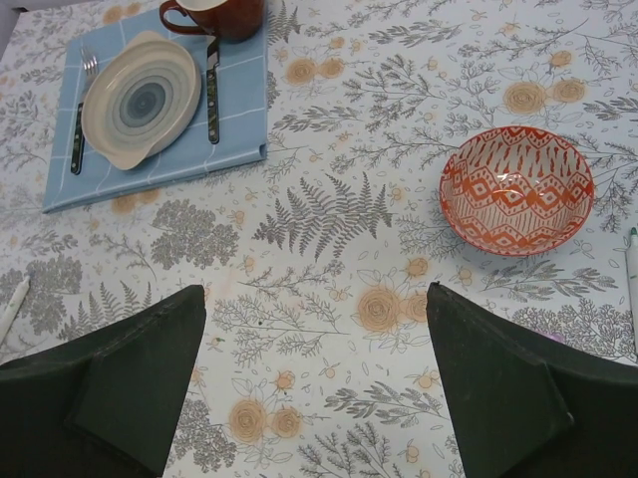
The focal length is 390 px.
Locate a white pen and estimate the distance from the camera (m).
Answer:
(12, 304), 0.521 m

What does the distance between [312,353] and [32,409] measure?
341mm

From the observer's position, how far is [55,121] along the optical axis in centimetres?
60.6

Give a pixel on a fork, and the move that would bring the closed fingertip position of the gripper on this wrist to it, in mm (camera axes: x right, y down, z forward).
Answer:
[81,119], offset (-335, -194, 399)

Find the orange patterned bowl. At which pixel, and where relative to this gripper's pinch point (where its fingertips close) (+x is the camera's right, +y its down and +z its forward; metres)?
(517, 190), offset (0.187, -0.069, 0.216)

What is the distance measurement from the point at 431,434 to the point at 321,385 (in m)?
0.107

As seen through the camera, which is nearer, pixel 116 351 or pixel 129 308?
pixel 116 351

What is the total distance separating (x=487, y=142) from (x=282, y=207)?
221 mm

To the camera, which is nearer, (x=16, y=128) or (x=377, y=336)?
(x=377, y=336)

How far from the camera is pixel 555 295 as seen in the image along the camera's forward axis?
342 mm

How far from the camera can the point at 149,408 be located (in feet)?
0.327

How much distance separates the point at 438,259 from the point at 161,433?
31.7cm

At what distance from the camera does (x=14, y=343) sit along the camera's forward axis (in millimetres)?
504

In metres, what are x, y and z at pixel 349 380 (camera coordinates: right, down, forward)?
(0.029, 0.131, 0.372)

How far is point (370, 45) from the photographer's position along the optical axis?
47.4cm

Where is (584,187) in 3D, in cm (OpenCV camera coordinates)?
(21.3, -4.5, 31.0)

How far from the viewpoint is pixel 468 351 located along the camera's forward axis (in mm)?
107

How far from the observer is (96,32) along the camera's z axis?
2.056 ft

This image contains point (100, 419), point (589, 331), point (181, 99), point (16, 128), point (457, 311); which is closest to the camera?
point (100, 419)

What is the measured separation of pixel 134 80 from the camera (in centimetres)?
56.3
